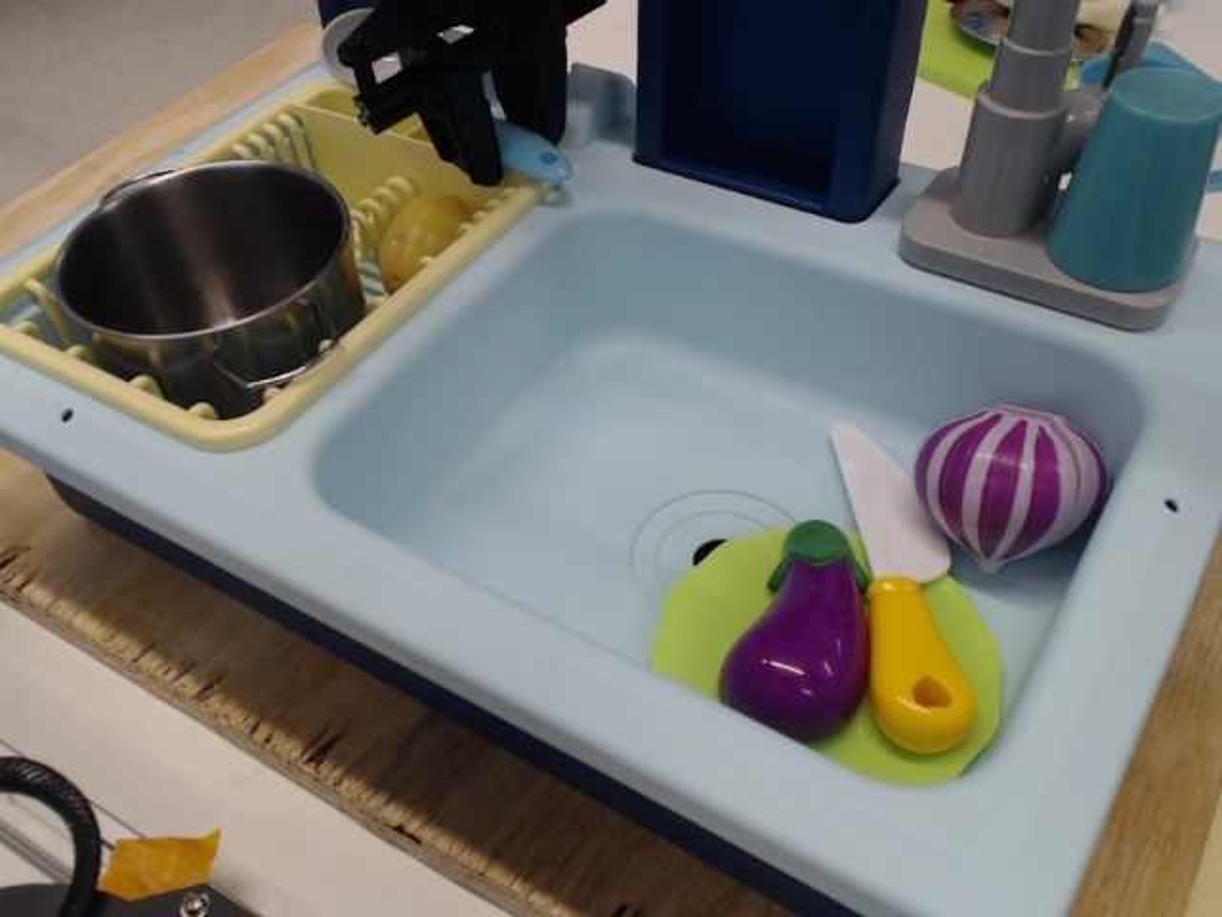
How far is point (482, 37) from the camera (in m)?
0.394
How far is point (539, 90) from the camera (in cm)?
41.2
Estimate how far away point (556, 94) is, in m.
0.414
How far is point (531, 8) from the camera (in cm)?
39.5
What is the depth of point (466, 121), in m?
0.391
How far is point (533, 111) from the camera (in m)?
0.423
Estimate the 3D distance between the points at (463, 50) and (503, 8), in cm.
2.2
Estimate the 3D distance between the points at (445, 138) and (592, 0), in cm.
7.1
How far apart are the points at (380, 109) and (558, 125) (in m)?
0.074
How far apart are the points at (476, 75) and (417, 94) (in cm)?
2.0
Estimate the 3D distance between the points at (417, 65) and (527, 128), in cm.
6.1
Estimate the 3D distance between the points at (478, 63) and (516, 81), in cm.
3.0
